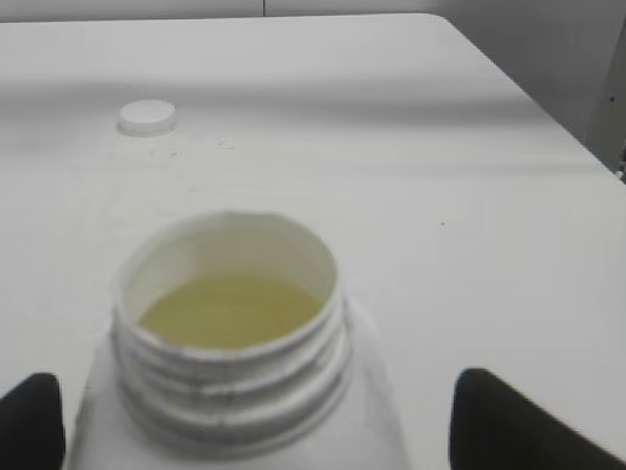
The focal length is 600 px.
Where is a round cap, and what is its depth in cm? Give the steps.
Position in the image: (142, 118)
Opposite edges: (120, 117), (175, 117)
Size in pixels = 175 - 120 = 55 px
Physical size ≈ 3.9 cm
Distance from the camera = focal length · physical size / size in pixels = 600 · 3.9 / 55 = 42.5 cm
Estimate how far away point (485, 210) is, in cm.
32.9
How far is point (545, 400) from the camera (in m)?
0.223
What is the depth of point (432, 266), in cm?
28.8
